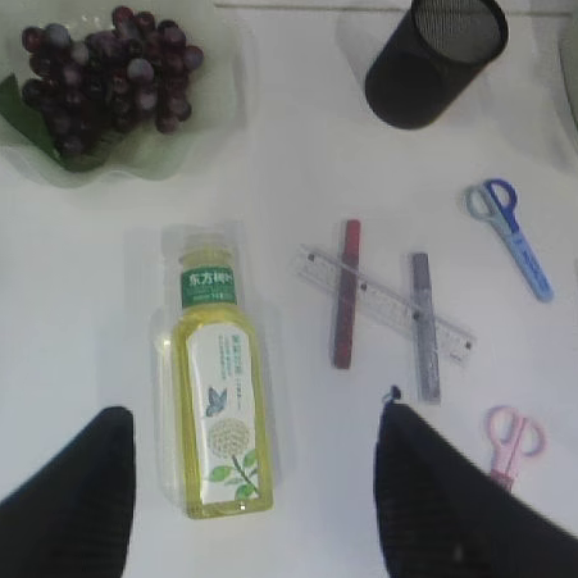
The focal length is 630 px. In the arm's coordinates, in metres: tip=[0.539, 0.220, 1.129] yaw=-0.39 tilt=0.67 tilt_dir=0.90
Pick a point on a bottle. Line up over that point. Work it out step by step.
Bottle: pixel (217, 374)
Spot straight below the gripper: (143, 458)
Offset right in the picture ≈ 0.043 m
Offset up in the picture ≈ 0.054 m
Picture right, in the arm's axes = (cos(yaw), sin(yaw)) = (cos(-0.39), sin(-0.39)) = (0.925, -0.380)
Picture up, in the arm's axes = (-sin(yaw), cos(yaw)) = (0.380, 0.925)
Move = offset right × picture right + offset up × picture up = 0.043 × (0.925, -0.380) + 0.054 × (0.380, 0.925) = (0.060, 0.034) m
Target = tip + move = (0.539, 0.220) + (0.060, 0.034) = (0.599, 0.254) m
Distance to move = √(0.060² + 0.034²) = 0.069 m
Lined up already (within 0.02 m)? 0.069 ≥ 0.02, so no
